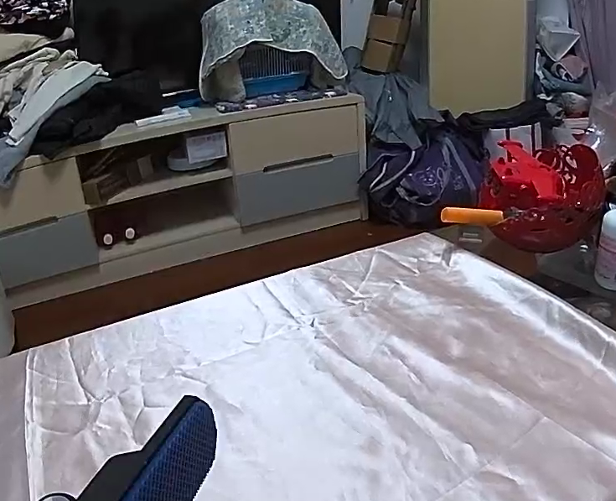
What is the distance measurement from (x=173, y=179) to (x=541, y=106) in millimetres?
1466

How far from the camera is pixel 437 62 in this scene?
6.686ft

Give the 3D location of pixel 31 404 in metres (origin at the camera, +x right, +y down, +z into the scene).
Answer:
(-0.334, 0.173, 0.526)

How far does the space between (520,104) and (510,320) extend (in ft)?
5.595

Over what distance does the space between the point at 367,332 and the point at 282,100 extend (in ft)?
4.223

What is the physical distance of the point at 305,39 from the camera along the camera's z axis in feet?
5.608

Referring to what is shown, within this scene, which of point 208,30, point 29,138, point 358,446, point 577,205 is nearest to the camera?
point 358,446

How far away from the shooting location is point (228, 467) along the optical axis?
43.8cm

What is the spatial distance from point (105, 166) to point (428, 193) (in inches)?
44.74

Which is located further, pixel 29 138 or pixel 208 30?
pixel 208 30

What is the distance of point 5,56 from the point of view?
152.1 centimetres

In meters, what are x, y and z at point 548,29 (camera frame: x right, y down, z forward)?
(1.023, -1.000, 1.967)

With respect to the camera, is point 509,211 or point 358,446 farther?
point 509,211

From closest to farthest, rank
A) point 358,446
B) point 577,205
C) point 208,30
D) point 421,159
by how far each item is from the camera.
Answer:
point 358,446 < point 577,205 < point 208,30 < point 421,159

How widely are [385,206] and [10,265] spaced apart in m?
1.340

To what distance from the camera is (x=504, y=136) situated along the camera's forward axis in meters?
1.857

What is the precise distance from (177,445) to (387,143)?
1.875m

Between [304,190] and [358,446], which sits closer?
[358,446]

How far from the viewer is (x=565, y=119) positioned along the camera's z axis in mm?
1922

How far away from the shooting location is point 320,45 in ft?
5.663

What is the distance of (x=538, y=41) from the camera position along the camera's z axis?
6.587 ft

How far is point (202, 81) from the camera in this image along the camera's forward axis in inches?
68.16

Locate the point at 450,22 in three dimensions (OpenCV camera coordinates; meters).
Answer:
(0.560, -0.965, 1.963)
